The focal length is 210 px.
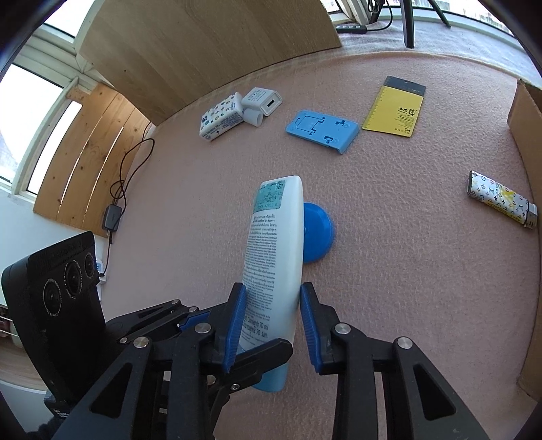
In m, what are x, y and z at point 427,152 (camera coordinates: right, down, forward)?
(0.134, -0.072, 0.133)

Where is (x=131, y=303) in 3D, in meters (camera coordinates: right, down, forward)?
(-0.262, 0.128, 0.312)

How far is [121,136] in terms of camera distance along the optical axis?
0.483m

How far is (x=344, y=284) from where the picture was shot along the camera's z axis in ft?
0.487

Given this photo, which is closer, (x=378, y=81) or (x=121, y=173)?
(x=378, y=81)

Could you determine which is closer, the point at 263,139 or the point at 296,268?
the point at 296,268

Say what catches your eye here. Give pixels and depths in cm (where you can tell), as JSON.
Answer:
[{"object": "patterned lighter", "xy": [501, 198]}, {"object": "white charger", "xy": [262, 101], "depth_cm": 22.5}, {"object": "yellow card", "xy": [394, 106], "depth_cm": 15.6}, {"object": "blue phone stand", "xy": [322, 130], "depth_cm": 18.7}, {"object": "patterned white box", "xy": [220, 116], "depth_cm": 25.4}]

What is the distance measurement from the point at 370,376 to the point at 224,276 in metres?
0.179

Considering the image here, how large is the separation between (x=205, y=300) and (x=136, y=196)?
14.03 inches

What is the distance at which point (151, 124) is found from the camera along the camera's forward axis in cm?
54.2

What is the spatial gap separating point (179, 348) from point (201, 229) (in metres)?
0.199

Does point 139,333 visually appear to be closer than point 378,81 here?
Yes

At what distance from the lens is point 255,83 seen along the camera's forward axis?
0.291 meters

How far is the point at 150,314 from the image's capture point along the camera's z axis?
0.467 ft

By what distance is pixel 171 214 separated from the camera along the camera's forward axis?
297 millimetres

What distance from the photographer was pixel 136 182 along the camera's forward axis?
44.3 cm

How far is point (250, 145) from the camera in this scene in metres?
0.244

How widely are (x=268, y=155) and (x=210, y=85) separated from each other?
0.302m
